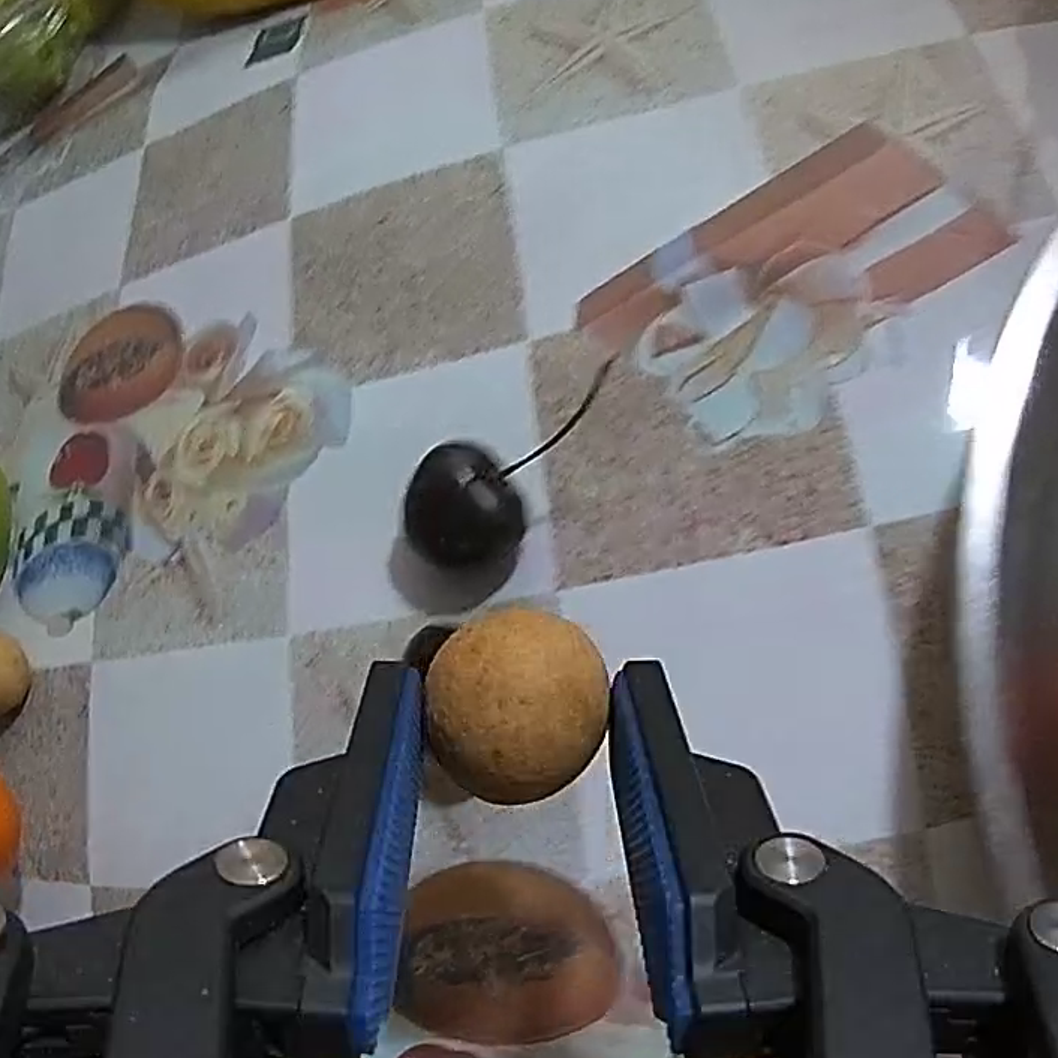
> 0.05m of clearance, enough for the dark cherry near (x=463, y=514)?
yes
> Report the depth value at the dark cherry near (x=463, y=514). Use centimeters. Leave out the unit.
18.4
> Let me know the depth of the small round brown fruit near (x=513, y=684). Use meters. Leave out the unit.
0.113
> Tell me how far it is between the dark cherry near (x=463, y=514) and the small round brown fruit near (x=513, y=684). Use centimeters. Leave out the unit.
7.4
